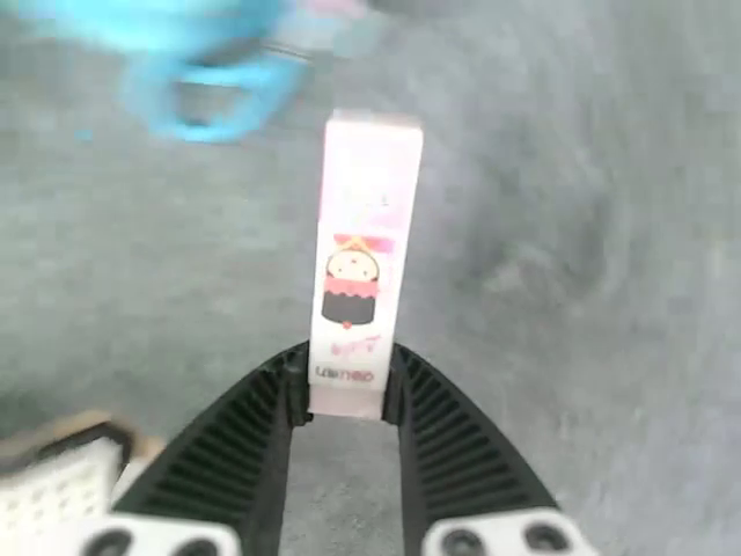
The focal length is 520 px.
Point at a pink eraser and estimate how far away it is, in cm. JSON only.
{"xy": [372, 151], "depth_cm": 10.2}
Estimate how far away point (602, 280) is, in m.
0.238
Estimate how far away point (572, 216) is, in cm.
22.8
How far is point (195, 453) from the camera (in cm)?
9.2
